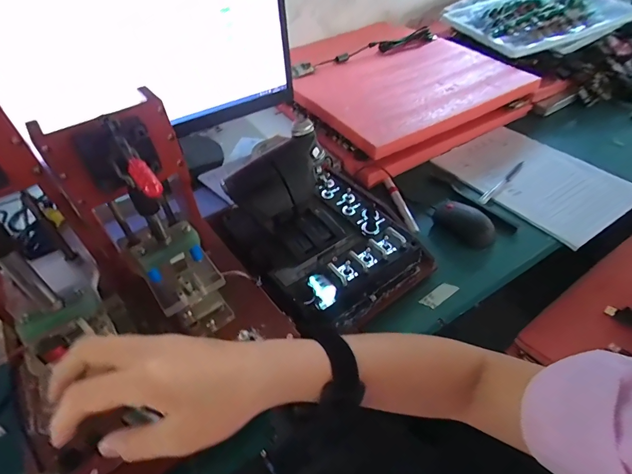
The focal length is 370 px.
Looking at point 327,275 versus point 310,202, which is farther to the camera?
point 310,202

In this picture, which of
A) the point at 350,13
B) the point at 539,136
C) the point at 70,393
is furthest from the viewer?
the point at 350,13

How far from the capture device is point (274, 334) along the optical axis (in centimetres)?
39.6

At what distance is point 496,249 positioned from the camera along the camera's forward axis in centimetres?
55.6

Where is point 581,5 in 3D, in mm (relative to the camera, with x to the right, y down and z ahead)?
(640, -558, 891)

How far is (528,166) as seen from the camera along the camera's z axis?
0.663 m

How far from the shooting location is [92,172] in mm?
319

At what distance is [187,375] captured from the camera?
0.770ft

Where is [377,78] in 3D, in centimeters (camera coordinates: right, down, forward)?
(12.4, -32.2, 75.3)

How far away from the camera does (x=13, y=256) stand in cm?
29.7

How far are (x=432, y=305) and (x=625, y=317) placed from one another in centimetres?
32.5

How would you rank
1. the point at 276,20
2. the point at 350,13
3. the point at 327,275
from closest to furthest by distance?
the point at 327,275, the point at 276,20, the point at 350,13

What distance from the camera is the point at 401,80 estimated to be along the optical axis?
711 millimetres

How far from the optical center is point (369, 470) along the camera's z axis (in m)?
0.610

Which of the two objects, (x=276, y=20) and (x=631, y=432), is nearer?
(x=631, y=432)

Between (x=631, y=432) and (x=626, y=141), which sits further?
(x=626, y=141)

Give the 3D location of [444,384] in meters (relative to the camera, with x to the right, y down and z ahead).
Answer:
(0.116, 0.133, 0.336)

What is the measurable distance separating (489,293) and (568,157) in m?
0.346

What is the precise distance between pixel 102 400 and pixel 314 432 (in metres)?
0.478

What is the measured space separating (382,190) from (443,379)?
374mm

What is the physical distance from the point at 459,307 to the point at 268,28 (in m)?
0.543

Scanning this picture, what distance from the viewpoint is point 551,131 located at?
0.810 meters

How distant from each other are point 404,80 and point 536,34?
346 mm
